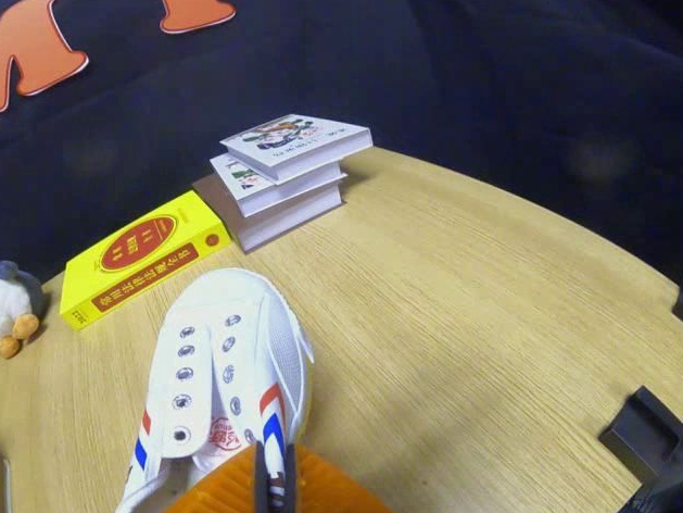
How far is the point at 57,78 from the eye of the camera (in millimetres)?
434

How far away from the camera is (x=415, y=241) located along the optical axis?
397 mm

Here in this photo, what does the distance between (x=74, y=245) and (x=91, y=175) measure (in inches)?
7.00

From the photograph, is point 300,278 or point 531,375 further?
point 300,278

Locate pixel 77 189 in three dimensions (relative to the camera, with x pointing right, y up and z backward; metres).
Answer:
(-0.514, 0.177, -0.564)

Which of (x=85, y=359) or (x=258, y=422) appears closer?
(x=258, y=422)

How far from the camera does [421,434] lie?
20.3cm

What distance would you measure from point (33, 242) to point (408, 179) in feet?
2.445

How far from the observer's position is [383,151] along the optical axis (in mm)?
662

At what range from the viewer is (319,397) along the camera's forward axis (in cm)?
24.5

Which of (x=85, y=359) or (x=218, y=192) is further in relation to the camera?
(x=218, y=192)

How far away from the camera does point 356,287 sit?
0.350 m

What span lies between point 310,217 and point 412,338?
0.851 ft

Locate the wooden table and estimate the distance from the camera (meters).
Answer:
(491, 332), 0.267 meters

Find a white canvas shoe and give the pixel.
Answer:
(225,375)

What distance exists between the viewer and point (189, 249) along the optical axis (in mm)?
430

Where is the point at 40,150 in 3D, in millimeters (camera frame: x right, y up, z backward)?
(-561, 270, -484)

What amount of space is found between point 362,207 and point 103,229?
1.766 ft

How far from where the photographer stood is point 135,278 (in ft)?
1.303

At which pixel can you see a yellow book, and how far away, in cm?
(143, 261), 40.2 cm
